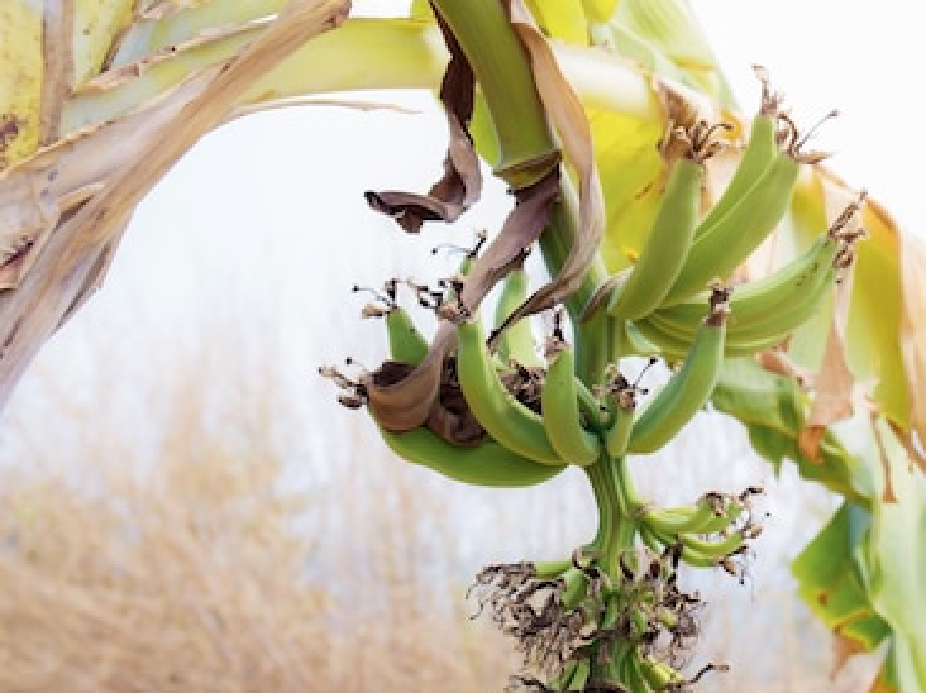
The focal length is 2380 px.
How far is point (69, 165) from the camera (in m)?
1.324
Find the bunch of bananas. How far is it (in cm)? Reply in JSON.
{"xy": [603, 423], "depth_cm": 144.7}
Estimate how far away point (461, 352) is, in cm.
139.1
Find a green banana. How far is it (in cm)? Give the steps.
Pixel: (760, 304)
Endpoints: (659, 345), (846, 261)
Span in pixels = √((846 - 659)² + (345 - 261)²) = 205 px
Physical span ≈ 13.5 cm
Distance = focal length · physical span / span in pixels = 2380 · 13.5 / 205 = 156.7 cm
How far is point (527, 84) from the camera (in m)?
1.507
